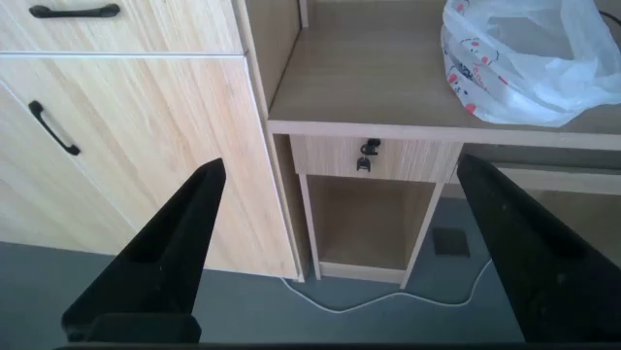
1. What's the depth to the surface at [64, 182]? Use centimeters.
72.9
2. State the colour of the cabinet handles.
Black
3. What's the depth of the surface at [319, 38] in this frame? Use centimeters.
66.3
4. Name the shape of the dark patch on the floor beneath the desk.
Square
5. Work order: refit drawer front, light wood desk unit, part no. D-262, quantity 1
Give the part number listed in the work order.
D-262
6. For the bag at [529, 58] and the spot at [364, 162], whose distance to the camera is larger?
spot at [364, 162]
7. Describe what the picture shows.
A gripper's two dark fingers are in front of light wood furniture with a plastic bag on top, a small drawer above an open compartment, and a pale cable on the grey floor.
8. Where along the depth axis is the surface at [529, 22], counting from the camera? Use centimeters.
57.7
